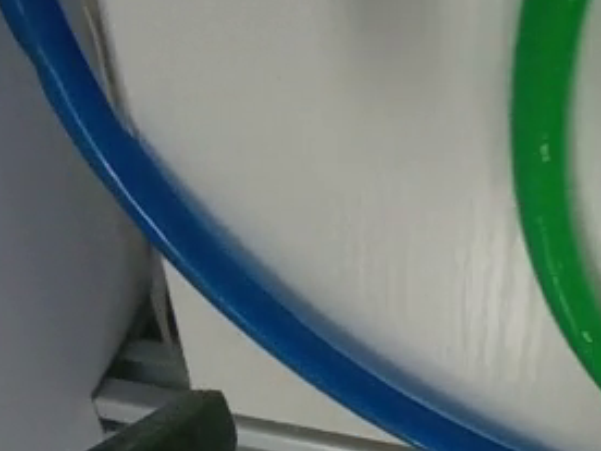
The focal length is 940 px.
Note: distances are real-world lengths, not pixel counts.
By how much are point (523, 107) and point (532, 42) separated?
1.6 cm

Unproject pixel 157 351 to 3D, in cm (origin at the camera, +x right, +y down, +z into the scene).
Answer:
(-4.6, 4.3, 33.3)

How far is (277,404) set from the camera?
30.8 cm

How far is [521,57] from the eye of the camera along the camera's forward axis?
0.19 m

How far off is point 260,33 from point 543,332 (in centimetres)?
10.7

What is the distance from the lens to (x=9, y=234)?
0.27 meters

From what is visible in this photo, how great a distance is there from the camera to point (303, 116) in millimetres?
228

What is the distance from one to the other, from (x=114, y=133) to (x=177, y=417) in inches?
4.98

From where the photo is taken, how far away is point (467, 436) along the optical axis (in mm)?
276

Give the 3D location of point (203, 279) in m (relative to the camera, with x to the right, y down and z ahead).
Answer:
(-0.024, 0.015, 0.259)

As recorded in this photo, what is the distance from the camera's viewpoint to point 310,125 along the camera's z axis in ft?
0.75

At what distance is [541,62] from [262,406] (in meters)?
0.17

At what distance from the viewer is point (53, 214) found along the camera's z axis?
288 mm

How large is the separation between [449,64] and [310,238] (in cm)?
6.9

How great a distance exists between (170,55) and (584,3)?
3.85 inches

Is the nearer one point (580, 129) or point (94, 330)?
point (580, 129)

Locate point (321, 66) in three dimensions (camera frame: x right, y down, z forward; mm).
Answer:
(6, -35, 217)

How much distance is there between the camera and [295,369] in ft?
0.89

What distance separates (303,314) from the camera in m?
0.28
